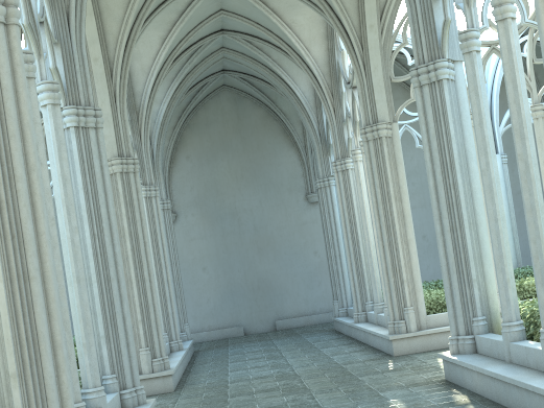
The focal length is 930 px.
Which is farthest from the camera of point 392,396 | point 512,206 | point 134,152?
point 512,206

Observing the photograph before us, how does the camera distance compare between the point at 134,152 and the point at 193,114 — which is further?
the point at 193,114

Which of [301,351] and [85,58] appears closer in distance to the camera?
[85,58]

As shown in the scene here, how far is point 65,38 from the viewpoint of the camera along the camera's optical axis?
37.9 feet

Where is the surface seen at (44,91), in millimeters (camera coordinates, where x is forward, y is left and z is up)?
(9958, 2378, 1173)

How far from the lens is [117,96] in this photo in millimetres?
16216

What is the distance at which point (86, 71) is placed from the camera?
38.5ft

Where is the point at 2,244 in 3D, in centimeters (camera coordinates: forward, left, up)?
(668, 191, -29)

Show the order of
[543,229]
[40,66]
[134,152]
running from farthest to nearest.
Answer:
[134,152]
[40,66]
[543,229]

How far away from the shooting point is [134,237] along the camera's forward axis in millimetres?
15974

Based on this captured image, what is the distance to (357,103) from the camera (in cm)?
1853

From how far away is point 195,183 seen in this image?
2898 centimetres

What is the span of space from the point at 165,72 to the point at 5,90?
1435 centimetres

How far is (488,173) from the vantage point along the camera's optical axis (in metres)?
10.1

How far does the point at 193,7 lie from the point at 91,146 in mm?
8685

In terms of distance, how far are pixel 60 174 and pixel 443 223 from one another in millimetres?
4791

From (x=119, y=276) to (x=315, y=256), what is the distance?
1775 centimetres

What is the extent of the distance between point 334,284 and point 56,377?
1776cm

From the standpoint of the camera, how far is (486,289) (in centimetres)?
1162

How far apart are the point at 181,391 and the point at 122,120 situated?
478 cm

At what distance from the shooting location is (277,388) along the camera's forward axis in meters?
13.8

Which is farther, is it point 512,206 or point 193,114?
point 193,114

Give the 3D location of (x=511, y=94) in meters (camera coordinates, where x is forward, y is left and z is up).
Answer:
(8.93, -2.32, 1.06)
